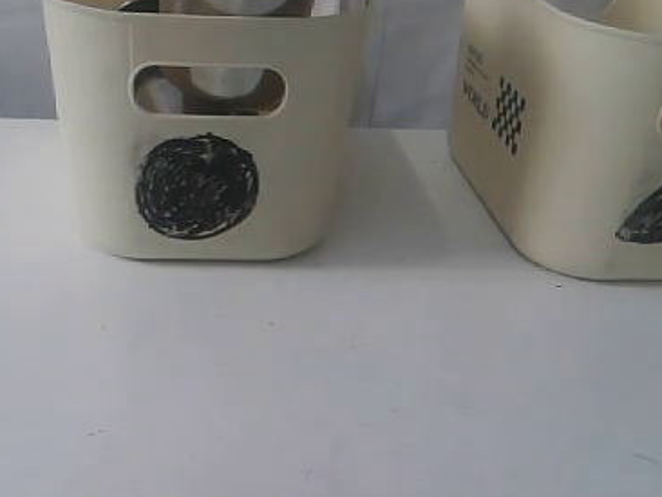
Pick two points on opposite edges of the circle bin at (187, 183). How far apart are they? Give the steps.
Real span ≈ 15.5 cm
Edges: (56, 102), (351, 102)
Span in the image = 351 - 56 = 295 px
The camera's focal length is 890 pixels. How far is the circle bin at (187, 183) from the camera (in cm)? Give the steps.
Distance from the camera = focal length * real span / span in the image = 890 * 15.5 / 295 = 46.8 cm
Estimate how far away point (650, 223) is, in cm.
48.1
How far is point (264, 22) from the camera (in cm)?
42.2
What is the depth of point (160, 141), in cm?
46.3
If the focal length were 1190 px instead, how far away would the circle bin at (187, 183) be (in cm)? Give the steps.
Distance from the camera = focal length * real span / span in the image = 1190 * 15.5 / 295 = 62.5 cm
